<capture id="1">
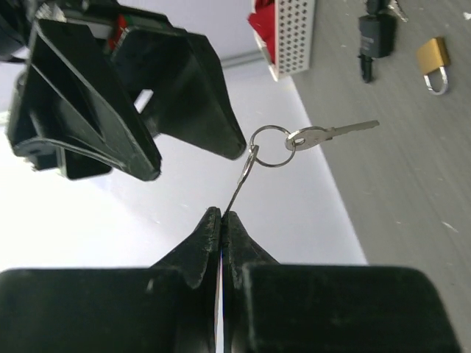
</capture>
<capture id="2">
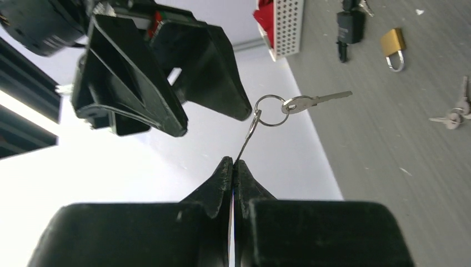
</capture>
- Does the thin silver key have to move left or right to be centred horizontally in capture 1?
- Left.
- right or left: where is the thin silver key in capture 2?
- Right.
